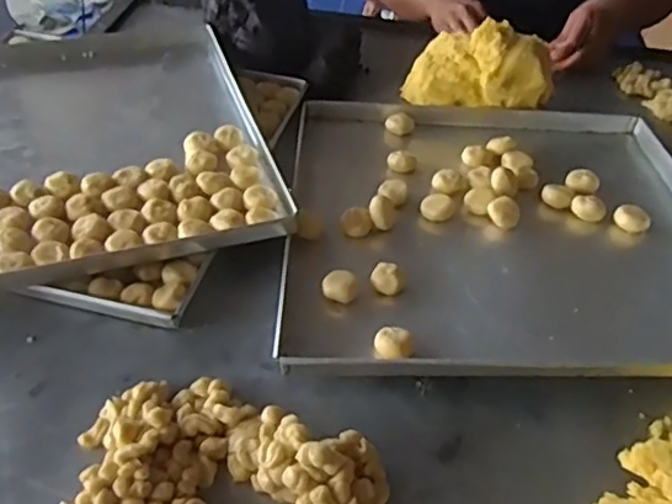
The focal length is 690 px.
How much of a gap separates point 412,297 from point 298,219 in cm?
16.5

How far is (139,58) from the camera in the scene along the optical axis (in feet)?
3.400

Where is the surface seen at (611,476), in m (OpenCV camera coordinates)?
(0.245, 0.200, 0.613)

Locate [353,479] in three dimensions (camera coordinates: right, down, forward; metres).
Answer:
(0.015, 0.187, 0.562)

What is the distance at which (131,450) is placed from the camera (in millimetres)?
575

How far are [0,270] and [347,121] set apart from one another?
1.739 feet

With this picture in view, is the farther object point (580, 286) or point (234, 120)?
point (234, 120)

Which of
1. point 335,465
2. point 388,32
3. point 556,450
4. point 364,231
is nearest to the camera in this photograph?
point 335,465

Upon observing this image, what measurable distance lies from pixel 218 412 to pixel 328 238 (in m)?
0.261

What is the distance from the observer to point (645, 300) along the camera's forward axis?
2.408ft

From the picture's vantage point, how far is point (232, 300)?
73.3cm

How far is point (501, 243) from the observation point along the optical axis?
31.44 inches

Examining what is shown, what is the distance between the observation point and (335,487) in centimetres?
55.5

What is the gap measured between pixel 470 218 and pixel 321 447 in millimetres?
390

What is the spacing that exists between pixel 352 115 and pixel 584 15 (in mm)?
410

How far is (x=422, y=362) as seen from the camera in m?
0.646

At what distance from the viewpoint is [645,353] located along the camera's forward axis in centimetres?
67.2

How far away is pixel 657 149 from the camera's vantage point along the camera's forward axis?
96.3 cm

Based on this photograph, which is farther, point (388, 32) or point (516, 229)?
point (388, 32)

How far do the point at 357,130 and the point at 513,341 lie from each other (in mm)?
444

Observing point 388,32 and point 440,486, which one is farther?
point 388,32

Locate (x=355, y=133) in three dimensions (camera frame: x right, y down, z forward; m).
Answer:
(0.028, -0.172, 1.001)

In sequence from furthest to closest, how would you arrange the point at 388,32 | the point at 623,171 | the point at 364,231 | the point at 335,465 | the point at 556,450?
the point at 388,32 → the point at 623,171 → the point at 364,231 → the point at 556,450 → the point at 335,465
